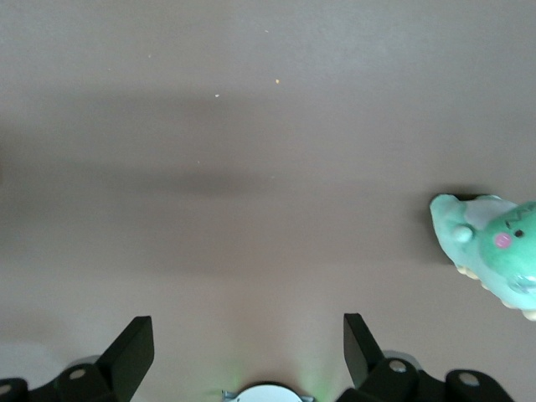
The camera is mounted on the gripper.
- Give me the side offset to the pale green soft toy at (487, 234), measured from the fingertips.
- 26.6 centimetres right
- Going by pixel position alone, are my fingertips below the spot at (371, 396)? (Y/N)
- N
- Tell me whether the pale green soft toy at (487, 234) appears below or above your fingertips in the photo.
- above
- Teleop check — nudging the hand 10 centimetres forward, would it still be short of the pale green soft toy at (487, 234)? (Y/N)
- Y
